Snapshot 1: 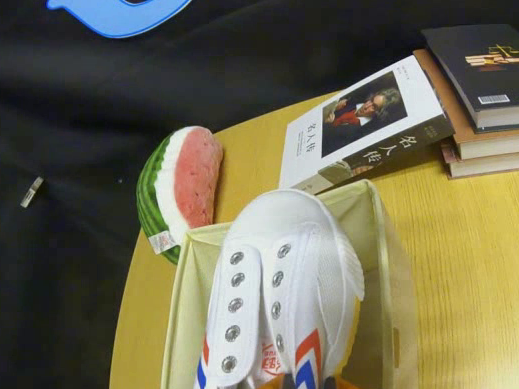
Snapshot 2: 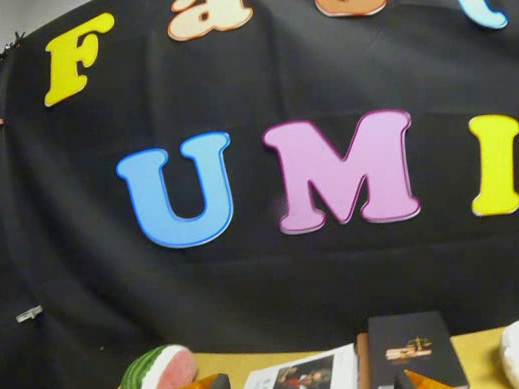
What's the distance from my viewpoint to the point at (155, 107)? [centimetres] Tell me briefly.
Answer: Maybe 83.8 cm.
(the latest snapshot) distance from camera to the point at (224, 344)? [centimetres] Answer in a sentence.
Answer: It's about 88.8 cm away.
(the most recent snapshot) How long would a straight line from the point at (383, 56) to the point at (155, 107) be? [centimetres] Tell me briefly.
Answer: Close to 60.1 cm.
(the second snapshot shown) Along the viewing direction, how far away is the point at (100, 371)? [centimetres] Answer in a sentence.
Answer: It's roughly 90.3 cm from the lens.
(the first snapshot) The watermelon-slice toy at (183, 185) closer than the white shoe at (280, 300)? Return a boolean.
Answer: False
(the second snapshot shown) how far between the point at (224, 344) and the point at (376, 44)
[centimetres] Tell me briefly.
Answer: About 105.3 cm.
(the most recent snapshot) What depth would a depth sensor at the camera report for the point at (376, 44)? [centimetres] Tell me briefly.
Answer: 72.5 cm, roughly.
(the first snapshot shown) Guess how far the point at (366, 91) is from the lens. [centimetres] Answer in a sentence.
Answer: It's roughly 45.7 cm from the lens.
